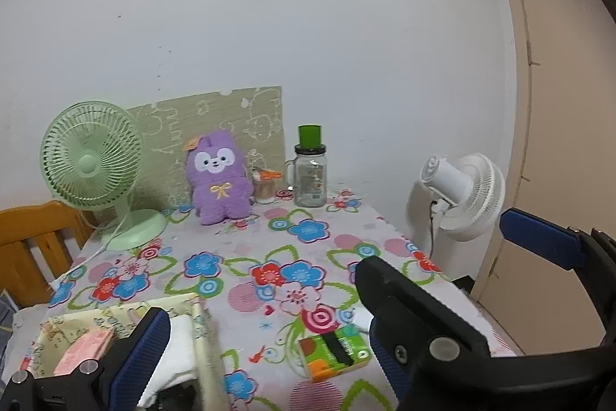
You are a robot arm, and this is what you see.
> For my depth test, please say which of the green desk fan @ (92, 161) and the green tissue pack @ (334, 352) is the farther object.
the green desk fan
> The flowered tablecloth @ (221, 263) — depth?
It's 47.3 cm away.
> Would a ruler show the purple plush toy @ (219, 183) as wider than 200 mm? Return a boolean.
false
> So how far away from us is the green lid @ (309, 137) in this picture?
It's about 56.6 cm away.
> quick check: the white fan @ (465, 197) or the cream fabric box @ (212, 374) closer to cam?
Looks like the cream fabric box.
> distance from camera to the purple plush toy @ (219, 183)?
About 58.3 cm.
